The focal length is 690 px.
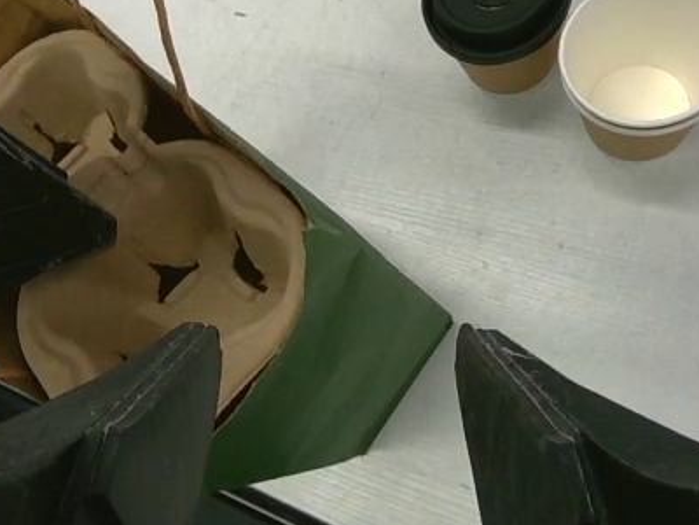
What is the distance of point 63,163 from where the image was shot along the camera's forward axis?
309 millimetres

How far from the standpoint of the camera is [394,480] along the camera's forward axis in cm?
46.0

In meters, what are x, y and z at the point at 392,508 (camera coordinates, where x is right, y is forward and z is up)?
(0.027, 0.457, -0.158)

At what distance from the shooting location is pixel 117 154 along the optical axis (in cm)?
26.3

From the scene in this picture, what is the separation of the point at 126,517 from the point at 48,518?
0.023 m

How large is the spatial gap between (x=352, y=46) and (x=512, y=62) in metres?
0.172

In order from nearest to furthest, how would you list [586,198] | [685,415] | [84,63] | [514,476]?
[514,476] < [84,63] < [685,415] < [586,198]

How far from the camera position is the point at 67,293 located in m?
0.261

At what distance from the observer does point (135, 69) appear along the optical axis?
27.9 cm

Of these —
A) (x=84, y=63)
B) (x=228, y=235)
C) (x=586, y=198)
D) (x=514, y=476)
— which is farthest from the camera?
(x=586, y=198)

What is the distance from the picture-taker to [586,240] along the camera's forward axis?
0.447 m

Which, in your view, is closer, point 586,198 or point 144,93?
point 144,93

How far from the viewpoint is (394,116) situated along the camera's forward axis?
1.665ft

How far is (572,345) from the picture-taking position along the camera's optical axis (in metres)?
0.439

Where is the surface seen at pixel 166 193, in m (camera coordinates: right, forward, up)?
(-0.071, 0.264, 0.027)

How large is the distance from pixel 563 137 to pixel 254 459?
0.317 meters

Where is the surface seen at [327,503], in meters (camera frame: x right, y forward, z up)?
(-0.015, 0.472, -0.160)

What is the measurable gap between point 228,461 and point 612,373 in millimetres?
279

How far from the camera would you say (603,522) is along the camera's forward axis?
6.8 cm

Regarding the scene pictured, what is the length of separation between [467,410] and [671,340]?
334 mm

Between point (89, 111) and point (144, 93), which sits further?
point (89, 111)

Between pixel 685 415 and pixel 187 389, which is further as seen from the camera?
pixel 685 415

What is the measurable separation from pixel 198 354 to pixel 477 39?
0.320 meters
